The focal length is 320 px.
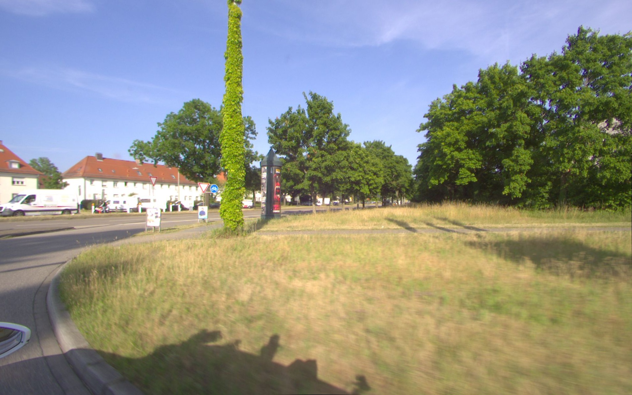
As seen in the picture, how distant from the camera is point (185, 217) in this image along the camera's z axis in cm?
3279

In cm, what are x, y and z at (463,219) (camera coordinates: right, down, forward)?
(948, 98, 2086)

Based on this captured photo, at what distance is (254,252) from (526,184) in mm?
24334

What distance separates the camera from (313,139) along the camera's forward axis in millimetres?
29989

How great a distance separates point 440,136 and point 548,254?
2361 cm

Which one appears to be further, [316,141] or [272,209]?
[316,141]

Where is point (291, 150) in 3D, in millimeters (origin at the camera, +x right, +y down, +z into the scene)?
(-2833, -5747, 36374)

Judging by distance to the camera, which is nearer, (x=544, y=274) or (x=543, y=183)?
(x=544, y=274)

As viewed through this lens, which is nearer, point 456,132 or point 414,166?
point 456,132

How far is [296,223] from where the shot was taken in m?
18.3

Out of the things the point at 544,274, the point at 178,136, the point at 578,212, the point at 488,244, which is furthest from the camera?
the point at 178,136

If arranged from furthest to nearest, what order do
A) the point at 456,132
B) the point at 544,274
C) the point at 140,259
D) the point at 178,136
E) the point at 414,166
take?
the point at 414,166 > the point at 178,136 > the point at 456,132 > the point at 140,259 > the point at 544,274

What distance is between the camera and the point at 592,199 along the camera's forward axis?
77.2 ft

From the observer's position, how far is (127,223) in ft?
77.3

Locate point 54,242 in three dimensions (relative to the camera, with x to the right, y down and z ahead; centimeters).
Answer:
(-1036, 150, 1279)

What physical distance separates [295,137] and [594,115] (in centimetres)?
2241

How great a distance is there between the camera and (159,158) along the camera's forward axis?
43178 mm

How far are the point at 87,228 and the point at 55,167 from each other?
135 feet

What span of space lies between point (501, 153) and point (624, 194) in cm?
895

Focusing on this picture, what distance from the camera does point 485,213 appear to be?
21.9 metres

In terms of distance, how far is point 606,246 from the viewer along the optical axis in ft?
30.3

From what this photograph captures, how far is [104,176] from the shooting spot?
7029cm

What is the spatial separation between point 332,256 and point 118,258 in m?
4.98
